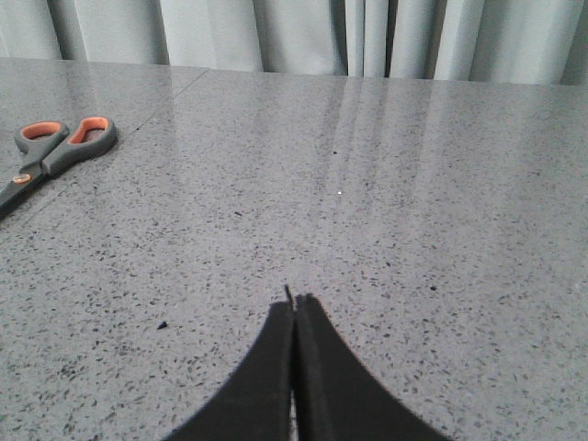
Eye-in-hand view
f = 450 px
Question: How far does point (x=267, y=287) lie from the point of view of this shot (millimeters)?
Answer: That's 225 millimeters.

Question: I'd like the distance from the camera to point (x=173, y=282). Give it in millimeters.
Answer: Somewhere near 227 millimeters.

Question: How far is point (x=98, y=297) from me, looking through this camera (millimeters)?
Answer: The depth is 217 millimeters.

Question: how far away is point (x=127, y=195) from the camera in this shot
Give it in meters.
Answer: About 0.304 meters.

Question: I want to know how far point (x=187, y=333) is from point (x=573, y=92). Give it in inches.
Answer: I get 21.5 inches.

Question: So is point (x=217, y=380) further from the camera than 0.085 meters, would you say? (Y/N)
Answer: Y

